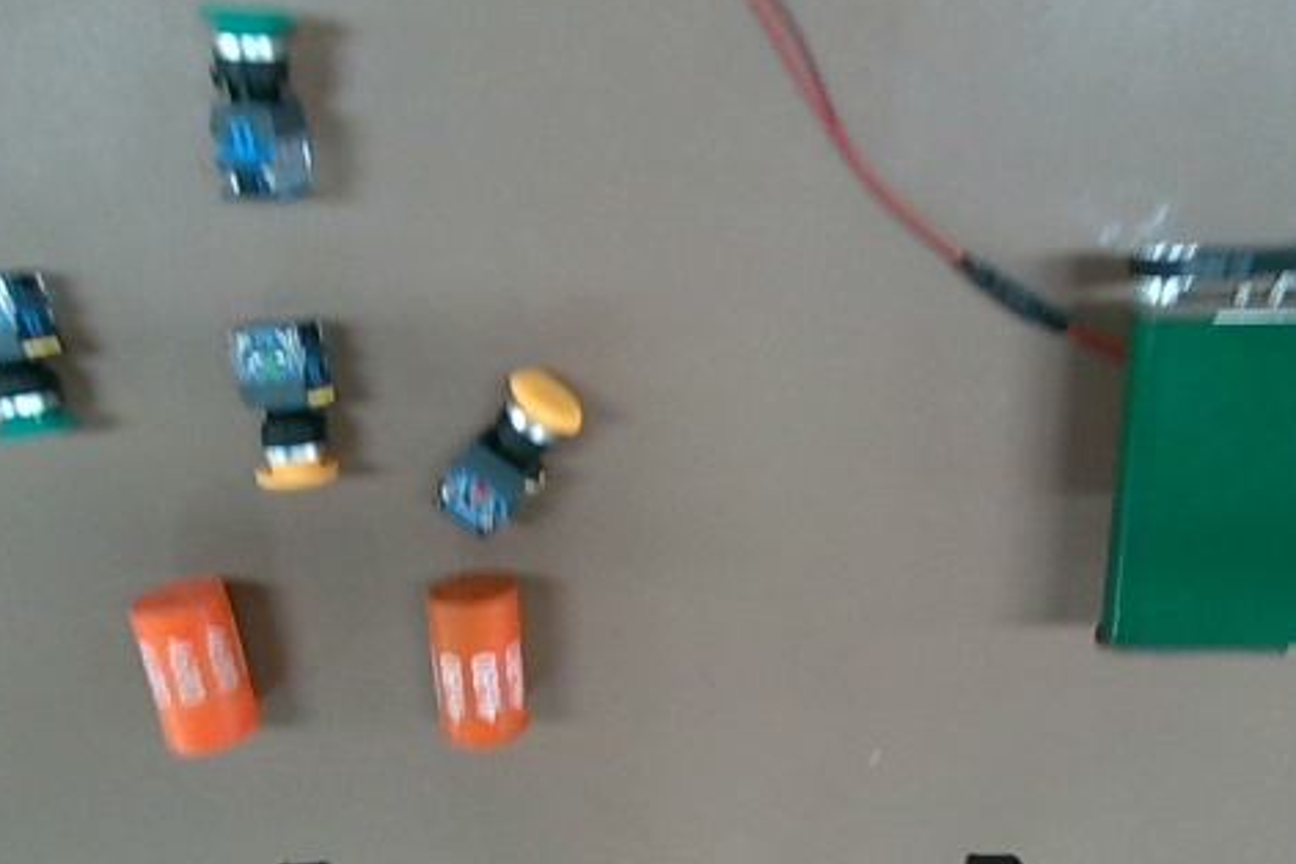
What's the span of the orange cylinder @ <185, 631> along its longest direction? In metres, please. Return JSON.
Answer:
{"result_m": 0.088}
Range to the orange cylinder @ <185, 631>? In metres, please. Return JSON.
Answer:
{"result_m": 0.533}
